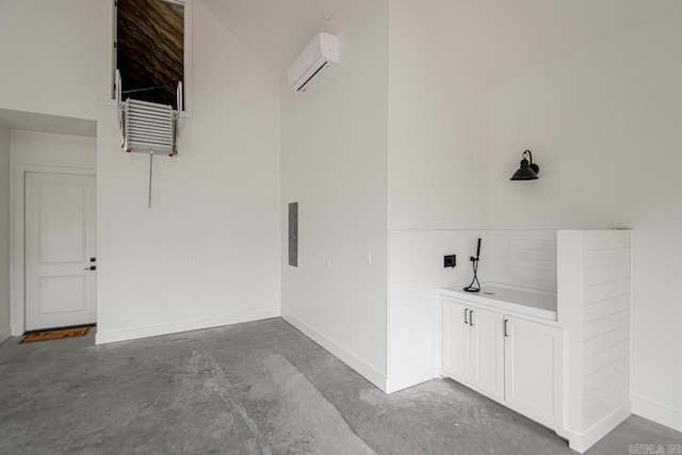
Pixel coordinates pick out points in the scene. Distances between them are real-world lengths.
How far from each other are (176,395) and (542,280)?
342 cm

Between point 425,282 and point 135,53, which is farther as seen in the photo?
point 135,53

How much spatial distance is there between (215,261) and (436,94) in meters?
3.61

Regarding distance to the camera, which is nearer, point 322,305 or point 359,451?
point 359,451

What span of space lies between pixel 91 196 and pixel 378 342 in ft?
15.1

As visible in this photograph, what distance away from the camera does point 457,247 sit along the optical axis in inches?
130

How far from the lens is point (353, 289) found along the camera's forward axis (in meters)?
3.35

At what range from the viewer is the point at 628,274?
2.52 metres

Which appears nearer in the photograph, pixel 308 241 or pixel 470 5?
pixel 470 5

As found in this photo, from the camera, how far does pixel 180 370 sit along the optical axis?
3.35m

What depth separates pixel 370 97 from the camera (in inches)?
120

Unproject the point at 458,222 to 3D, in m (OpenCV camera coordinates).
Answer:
(1.18, -0.05, 3.31)

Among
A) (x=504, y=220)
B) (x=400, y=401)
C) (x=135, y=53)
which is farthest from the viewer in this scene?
(x=135, y=53)

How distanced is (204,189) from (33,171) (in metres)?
2.21

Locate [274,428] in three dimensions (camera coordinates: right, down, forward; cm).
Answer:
(-48, 146, 239)

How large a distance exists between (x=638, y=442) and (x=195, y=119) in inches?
217

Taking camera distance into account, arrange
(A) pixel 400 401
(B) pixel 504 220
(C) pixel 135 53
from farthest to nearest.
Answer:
1. (C) pixel 135 53
2. (B) pixel 504 220
3. (A) pixel 400 401

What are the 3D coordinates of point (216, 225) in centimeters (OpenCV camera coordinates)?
(-179, -3, 475)

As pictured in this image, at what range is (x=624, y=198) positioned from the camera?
257 centimetres

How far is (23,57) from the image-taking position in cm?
374

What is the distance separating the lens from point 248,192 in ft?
16.3

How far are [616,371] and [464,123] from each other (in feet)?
8.02

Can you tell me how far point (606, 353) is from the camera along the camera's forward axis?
7.68 feet
